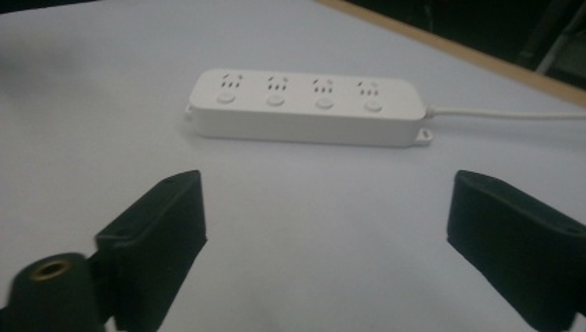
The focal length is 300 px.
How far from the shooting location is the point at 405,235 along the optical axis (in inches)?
8.14

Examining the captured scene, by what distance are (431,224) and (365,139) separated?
0.089 m

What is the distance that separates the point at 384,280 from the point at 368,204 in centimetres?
5.8

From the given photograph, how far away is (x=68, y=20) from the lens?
1.415 ft

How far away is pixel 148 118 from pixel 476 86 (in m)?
0.364

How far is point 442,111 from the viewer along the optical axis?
0.279 metres

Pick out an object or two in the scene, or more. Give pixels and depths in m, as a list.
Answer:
- power strip (308, 105): 0.253 m

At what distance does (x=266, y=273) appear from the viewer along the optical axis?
18.2 cm

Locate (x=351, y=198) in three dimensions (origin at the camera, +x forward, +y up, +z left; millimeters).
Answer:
(227, -25, -45)

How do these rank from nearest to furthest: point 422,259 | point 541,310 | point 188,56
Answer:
point 541,310
point 422,259
point 188,56

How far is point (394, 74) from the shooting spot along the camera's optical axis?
0.366 metres

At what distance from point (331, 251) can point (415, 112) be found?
0.141 meters

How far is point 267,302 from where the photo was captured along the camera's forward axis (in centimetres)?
16.9

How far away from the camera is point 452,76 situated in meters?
0.369

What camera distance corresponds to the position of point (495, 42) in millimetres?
1682

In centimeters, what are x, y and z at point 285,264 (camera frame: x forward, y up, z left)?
(18.6, -6.1, 0.4)

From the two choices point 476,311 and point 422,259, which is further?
point 422,259

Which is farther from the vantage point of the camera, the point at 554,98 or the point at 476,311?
the point at 554,98
